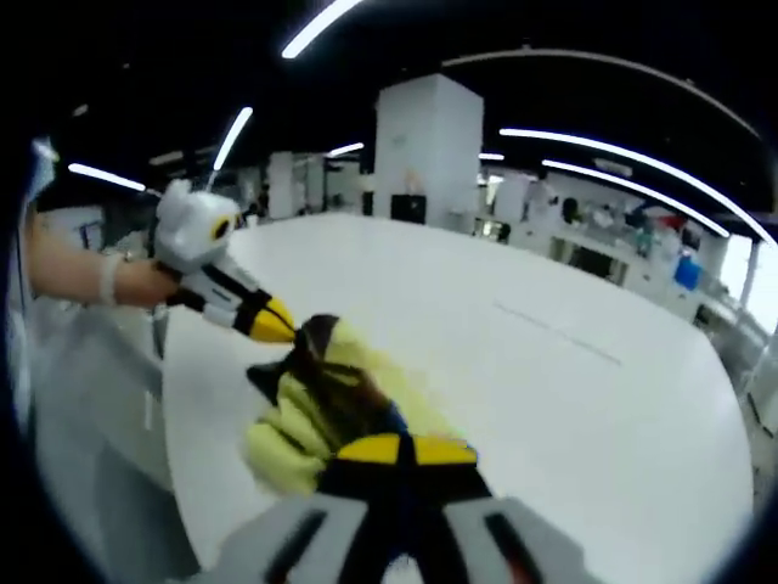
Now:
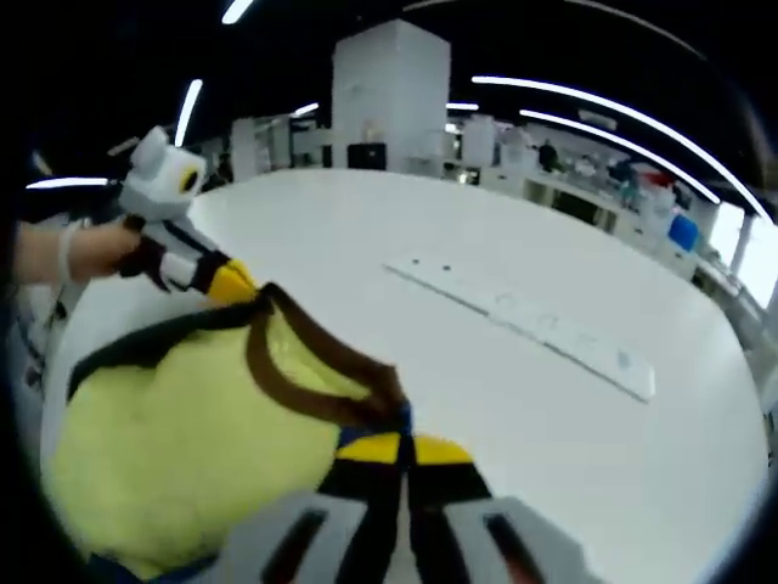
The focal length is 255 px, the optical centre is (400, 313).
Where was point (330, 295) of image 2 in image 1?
[474, 315]
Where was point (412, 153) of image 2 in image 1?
[450, 208]
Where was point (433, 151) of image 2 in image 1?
[469, 207]
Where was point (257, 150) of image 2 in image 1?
[293, 185]
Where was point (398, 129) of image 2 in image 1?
[435, 181]
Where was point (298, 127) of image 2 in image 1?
[331, 166]
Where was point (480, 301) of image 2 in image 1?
[542, 322]
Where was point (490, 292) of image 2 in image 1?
[546, 319]
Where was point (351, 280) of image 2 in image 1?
[480, 309]
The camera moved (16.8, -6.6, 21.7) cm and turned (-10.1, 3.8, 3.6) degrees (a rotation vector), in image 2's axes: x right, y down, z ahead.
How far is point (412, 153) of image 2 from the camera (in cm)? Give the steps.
In image 1: (450, 208)
Lens distortion: too large to triangulate
Depth by eye: about 233.0 cm
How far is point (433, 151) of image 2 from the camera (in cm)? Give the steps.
In image 1: (469, 207)
Lens distortion: too large to triangulate
Depth by eye: about 210.1 cm
